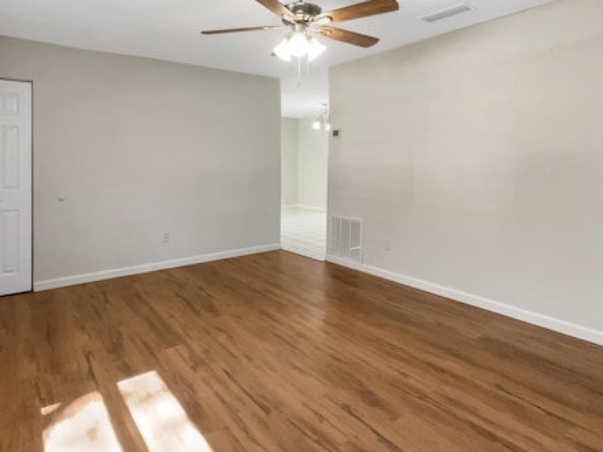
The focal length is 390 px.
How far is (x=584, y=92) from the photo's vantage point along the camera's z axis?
3.05 metres

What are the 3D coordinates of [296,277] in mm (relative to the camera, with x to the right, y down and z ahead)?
(-73, 584, 4558)

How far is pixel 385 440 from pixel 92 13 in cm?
362

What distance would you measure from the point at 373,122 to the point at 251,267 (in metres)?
2.28

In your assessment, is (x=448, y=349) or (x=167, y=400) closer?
(x=167, y=400)

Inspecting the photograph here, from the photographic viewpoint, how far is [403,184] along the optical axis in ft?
14.3

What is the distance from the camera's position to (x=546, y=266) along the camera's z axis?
3357 mm

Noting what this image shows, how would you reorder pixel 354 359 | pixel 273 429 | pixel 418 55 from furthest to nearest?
pixel 418 55 > pixel 354 359 > pixel 273 429

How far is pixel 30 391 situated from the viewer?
2.16 meters

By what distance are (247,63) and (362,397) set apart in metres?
3.95

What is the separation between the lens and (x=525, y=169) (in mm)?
3405

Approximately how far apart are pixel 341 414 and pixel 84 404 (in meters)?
1.39

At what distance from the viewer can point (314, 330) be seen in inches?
124

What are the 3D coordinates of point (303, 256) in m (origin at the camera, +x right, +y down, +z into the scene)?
(0.01, 0.42, 5.54)

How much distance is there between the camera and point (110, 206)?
14.0 feet

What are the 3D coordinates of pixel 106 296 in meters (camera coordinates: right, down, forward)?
(-1.93, 0.69, 3.74)

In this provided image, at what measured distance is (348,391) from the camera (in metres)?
2.34

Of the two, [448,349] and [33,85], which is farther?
[33,85]

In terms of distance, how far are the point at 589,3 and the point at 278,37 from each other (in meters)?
2.42

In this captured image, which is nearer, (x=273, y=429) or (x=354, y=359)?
(x=273, y=429)

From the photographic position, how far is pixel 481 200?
3.71 metres

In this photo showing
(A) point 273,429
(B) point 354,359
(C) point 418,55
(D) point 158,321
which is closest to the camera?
(A) point 273,429

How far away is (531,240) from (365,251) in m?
1.82
